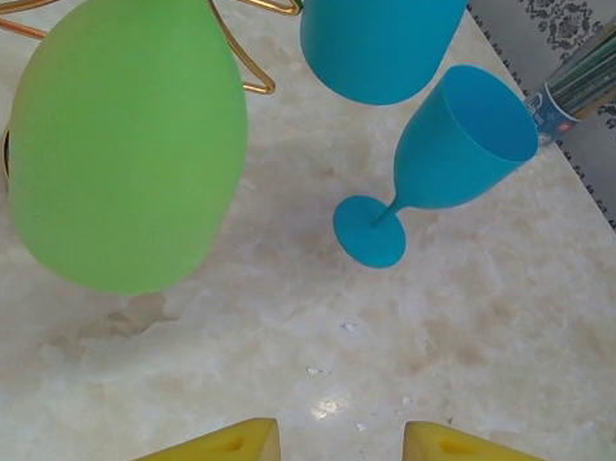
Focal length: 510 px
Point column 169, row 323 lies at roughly 35 centimeters from the camera.
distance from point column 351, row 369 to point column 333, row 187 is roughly 17 centimeters
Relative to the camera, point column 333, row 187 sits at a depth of 48 centimeters.
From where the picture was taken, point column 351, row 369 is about 39 centimeters away.
